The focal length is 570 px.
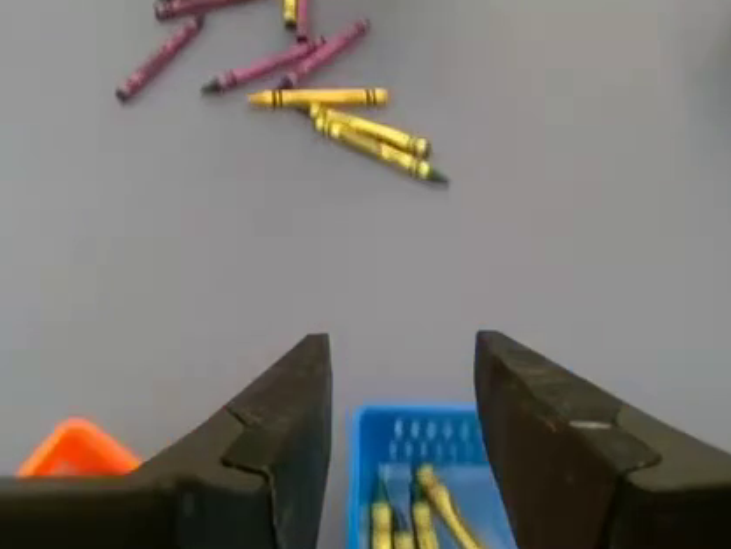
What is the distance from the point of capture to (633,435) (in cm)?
6.7

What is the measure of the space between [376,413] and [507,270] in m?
0.13

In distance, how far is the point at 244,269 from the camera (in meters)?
0.31

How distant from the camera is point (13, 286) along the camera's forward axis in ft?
0.99

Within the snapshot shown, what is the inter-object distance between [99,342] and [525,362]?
0.26 metres

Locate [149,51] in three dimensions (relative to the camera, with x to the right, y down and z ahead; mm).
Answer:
(-148, -153, 384)

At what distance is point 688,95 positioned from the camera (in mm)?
391

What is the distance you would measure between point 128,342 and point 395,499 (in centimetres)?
15.4

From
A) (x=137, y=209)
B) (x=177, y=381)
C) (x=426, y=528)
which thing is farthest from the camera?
(x=137, y=209)

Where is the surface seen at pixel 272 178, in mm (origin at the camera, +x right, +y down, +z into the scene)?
(-56, -58, 342)

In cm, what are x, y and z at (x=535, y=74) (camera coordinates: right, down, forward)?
(11.6, -13.7, 39.2)

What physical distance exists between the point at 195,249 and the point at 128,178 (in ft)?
0.22

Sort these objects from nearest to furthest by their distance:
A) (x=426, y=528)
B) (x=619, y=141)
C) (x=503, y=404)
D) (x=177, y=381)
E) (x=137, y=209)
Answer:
(x=503, y=404), (x=426, y=528), (x=177, y=381), (x=137, y=209), (x=619, y=141)

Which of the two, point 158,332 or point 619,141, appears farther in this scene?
point 619,141

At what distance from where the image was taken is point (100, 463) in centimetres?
22.4

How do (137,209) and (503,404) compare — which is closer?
(503,404)

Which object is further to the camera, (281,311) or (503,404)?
(281,311)

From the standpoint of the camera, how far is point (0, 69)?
371 millimetres

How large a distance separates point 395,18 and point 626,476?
0.41 m

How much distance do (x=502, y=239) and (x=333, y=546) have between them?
0.18 meters

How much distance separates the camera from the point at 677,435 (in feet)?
0.22

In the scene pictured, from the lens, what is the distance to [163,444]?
0.882 feet

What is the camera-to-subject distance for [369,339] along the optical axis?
0.30 m
